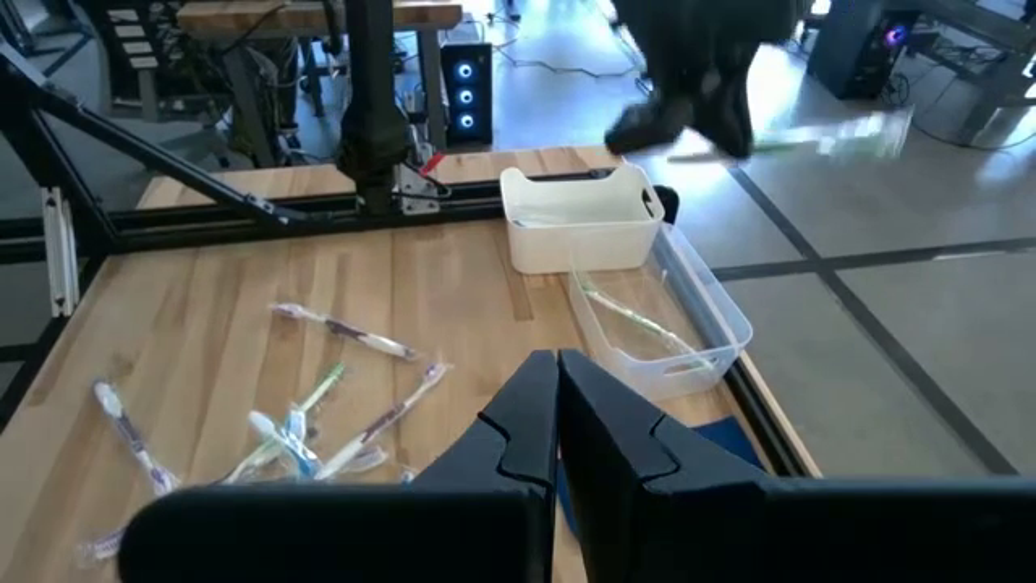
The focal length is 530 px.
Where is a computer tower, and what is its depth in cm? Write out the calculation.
Location: (465, 55)
Edge pixels: (466, 44), (469, 143)
Size in the image = √((469 − 466)² + (143 − 44)²) = 99 px
Real size ≈ 44.2 cm
Depth = focal length × real size ÷ size in the image = 530 × 44.2 ÷ 99 = 236.6 cm
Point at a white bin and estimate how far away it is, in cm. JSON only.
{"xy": [556, 211], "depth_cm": 74.2}
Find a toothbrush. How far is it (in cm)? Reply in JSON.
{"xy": [293, 310], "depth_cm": 61.6}
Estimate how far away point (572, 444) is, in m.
0.092
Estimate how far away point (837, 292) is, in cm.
187.7
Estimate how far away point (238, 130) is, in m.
1.852
